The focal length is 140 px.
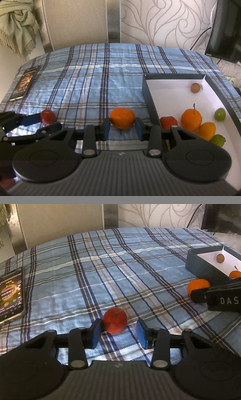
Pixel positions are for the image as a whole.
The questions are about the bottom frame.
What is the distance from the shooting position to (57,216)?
1.166ft

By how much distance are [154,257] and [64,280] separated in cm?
19.7

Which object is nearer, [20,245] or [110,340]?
[110,340]

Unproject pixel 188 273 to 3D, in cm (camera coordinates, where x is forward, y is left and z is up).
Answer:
(25.5, -13.8, 5.6)

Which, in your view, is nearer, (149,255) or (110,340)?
(110,340)

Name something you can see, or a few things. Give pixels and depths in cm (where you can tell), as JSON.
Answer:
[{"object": "lit phone", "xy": [8, 296], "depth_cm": 19.6}, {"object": "small red apple", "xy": [115, 320], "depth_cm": 15.2}, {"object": "dark monitor", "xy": [230, 204]}]

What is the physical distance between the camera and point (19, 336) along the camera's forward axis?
153mm

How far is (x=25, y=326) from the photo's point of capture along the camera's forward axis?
0.544 ft

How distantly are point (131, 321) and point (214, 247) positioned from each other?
0.296 meters

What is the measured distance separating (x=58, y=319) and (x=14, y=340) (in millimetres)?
74

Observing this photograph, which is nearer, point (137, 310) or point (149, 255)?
point (137, 310)

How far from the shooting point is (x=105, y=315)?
156mm

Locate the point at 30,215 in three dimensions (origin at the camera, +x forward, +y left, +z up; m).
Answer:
(0.310, 0.292, 0.270)

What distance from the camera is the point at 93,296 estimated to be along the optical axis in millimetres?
211

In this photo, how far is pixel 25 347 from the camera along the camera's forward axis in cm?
6.9

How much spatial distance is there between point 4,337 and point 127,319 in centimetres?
18.4

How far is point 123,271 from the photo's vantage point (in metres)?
0.257

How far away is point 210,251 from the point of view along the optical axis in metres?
0.277
